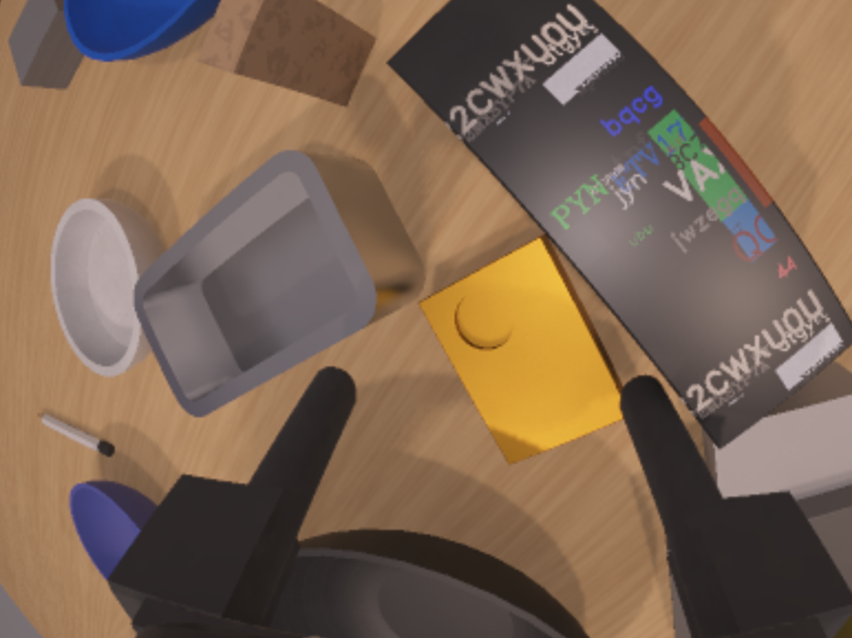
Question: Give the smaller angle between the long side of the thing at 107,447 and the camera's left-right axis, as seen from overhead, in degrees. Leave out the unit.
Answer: 1

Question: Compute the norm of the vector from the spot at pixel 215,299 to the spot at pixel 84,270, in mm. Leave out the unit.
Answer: 99

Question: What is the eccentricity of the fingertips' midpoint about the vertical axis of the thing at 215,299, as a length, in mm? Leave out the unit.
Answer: 85

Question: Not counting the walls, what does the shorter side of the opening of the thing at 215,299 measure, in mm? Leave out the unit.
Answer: 44

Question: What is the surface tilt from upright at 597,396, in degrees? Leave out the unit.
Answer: 90

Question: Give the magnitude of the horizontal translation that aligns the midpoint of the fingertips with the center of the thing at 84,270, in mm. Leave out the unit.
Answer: 188

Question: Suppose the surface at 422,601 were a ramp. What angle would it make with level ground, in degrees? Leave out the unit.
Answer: 0

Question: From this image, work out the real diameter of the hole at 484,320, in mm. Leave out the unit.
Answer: 18

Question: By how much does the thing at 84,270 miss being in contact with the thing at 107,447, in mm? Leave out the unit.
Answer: 69

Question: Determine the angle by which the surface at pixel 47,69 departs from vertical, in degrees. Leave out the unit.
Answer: 0

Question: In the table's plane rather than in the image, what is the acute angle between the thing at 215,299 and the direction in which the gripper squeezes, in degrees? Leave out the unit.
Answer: 30

